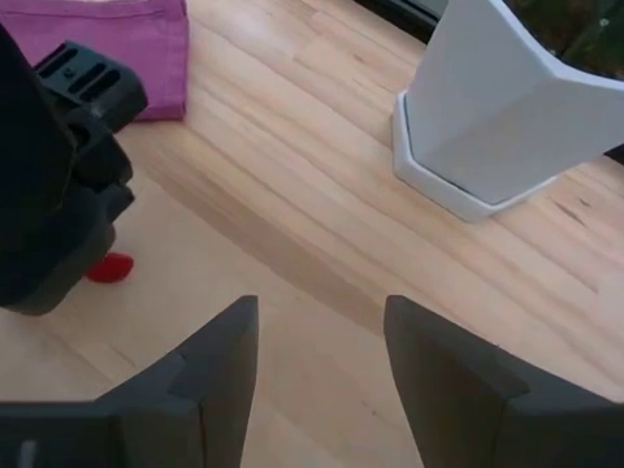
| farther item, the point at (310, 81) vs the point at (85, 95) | The point at (310, 81) |
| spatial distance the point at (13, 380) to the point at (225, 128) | 216 mm |
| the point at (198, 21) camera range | 367 mm |
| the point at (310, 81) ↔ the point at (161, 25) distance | 129 mm |
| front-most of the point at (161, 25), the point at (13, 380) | The point at (13, 380) |
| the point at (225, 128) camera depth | 323 mm |
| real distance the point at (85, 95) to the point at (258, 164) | 141 mm |
